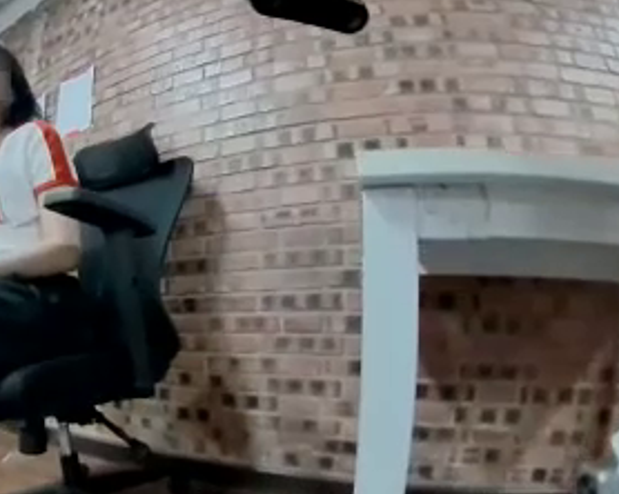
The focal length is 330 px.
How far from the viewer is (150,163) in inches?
35.60

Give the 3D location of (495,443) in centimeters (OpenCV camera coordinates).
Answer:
(51.2, 47.2, 75.0)

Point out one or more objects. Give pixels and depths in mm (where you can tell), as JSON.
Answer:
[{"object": "red brick wall", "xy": [511, 72]}, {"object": "black office chair", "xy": [121, 228], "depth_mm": 531}]

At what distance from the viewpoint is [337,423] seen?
0.830 metres

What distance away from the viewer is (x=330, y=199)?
0.926 m

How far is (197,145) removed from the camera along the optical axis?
1.019 m

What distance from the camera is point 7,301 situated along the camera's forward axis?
361mm

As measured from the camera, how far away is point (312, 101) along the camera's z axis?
3.198ft

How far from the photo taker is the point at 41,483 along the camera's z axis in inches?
26.06

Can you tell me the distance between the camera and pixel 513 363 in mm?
780

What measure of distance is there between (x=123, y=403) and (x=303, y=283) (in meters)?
0.749

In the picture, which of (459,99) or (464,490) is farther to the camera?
(459,99)

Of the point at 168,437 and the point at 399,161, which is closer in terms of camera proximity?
the point at 399,161

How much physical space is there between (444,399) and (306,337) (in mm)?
394

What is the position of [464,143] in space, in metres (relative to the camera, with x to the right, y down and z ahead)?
(0.402, -0.277, 0.892)

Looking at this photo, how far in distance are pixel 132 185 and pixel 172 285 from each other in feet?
1.075

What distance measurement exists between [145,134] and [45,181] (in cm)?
42.8

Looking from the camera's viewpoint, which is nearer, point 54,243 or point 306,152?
point 54,243
